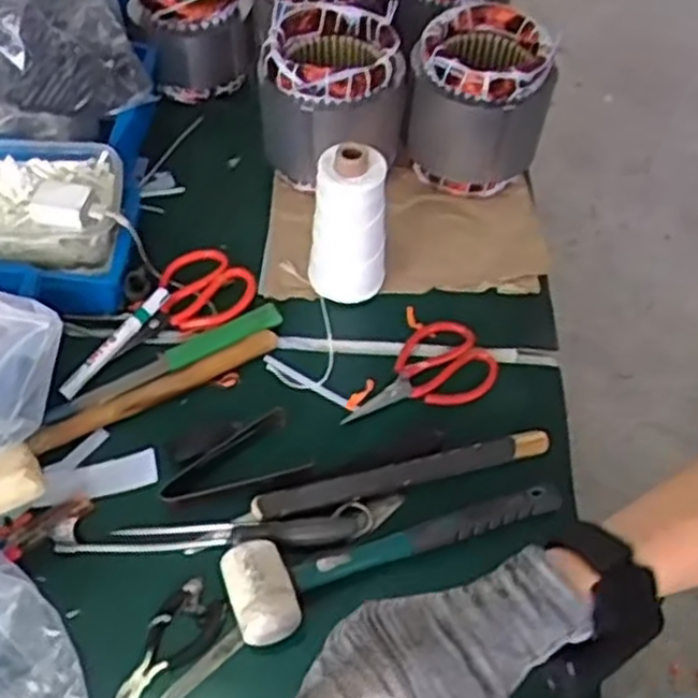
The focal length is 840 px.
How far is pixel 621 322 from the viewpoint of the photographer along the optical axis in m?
1.800

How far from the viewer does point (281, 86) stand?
83.0cm

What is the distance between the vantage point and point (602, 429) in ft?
5.572

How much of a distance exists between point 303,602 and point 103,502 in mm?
193

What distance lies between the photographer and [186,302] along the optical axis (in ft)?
2.760

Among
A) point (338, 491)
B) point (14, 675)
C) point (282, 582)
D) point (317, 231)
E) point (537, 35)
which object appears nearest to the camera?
point (14, 675)

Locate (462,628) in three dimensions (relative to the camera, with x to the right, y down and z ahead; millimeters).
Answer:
(54, 135, 411)

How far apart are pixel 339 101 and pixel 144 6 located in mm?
282

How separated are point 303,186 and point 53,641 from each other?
54.3 cm

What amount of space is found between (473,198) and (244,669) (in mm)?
552

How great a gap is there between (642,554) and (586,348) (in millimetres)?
1357

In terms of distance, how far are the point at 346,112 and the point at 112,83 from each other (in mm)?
243

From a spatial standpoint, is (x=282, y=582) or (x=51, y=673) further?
(x=282, y=582)

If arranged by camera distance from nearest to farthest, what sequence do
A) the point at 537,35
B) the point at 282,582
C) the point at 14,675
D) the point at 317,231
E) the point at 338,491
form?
the point at 14,675 → the point at 282,582 → the point at 338,491 → the point at 317,231 → the point at 537,35

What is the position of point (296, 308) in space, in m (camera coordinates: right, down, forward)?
(-0.052, -0.040, 0.839)

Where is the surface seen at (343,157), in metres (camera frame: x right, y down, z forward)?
(-0.005, -0.168, 0.738)

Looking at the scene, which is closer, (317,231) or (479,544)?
(479,544)

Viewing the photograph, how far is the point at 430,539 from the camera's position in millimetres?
676

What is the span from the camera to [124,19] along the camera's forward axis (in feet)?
3.124

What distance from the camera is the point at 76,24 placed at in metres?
0.826

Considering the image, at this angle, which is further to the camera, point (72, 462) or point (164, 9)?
point (164, 9)

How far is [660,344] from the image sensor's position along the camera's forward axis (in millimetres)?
1819

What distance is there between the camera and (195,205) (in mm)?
957
